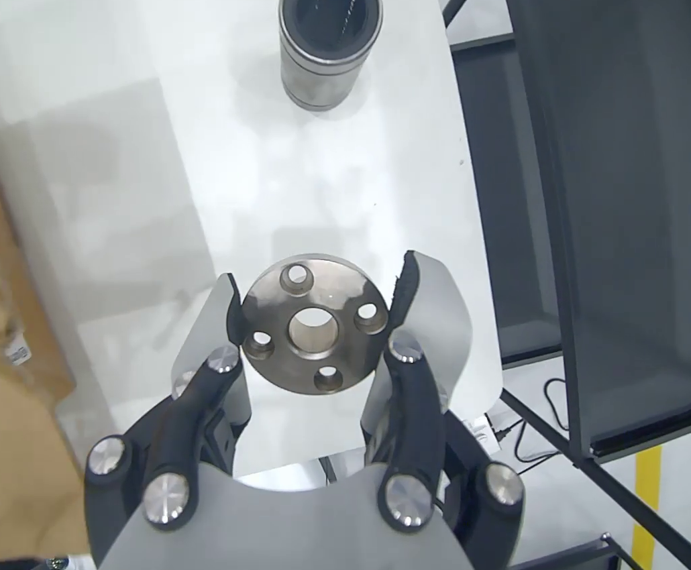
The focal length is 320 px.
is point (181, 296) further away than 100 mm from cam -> yep
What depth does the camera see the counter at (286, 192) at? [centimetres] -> 22.9 cm
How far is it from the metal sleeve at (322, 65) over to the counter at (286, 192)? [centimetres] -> 9.1 cm
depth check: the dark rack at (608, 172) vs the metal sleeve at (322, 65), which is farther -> the dark rack
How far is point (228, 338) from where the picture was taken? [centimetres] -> 9.4 cm
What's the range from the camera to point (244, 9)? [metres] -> 0.201 m
